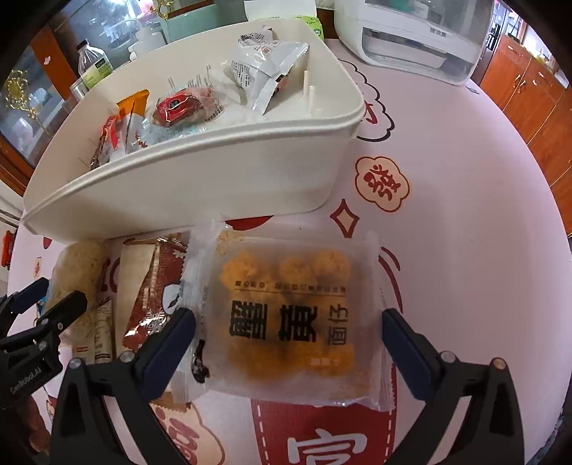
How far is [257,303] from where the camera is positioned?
9.6 centimetres

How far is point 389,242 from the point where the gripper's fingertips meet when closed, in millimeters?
83

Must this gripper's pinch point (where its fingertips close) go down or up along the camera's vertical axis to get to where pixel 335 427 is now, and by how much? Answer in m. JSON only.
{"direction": "down", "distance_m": 0.082}

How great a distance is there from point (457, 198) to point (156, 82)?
1.291ft

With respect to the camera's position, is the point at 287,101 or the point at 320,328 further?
the point at 287,101

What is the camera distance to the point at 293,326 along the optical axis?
3.61 inches

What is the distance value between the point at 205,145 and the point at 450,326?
0.612 feet

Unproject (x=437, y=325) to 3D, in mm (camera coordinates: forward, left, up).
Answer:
(121, -107, -56)

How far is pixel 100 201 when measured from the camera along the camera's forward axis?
97 millimetres

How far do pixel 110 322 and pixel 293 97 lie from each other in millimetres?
281

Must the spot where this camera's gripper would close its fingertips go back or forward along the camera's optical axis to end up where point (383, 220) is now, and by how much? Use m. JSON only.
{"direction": "forward", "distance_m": 0.021}

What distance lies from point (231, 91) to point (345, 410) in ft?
0.96

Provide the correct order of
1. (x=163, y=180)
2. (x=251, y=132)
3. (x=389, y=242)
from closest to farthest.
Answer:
1. (x=251, y=132)
2. (x=163, y=180)
3. (x=389, y=242)

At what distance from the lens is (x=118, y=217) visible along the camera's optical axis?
0.396 ft

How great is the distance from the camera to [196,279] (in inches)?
4.31

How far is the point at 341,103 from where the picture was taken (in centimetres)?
9.4

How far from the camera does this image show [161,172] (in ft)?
0.29

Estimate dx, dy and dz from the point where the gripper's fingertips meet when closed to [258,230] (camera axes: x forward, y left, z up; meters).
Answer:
(0.023, 0.021, 0.048)

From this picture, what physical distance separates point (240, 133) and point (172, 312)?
10.2 centimetres

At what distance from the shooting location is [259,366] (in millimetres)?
89

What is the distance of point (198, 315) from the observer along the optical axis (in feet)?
0.33

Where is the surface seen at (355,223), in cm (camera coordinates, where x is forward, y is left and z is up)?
(15.0, -4.9, 1.6)

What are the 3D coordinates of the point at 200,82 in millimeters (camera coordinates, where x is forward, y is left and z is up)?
(174, 94, 177)

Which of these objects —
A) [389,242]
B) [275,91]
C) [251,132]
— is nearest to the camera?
[251,132]

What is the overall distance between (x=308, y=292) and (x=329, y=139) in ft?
0.22

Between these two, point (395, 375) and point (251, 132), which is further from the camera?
point (395, 375)

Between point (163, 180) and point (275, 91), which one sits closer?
point (163, 180)
